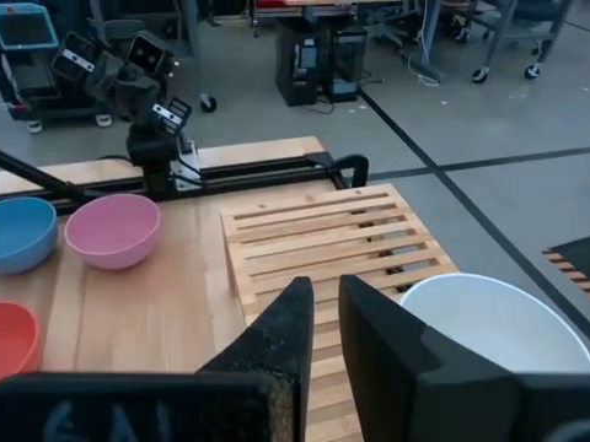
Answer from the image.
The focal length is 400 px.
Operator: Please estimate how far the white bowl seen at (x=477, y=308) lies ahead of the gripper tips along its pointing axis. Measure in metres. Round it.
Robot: About 0.22 metres.
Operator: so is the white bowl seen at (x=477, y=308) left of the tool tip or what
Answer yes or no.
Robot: No.
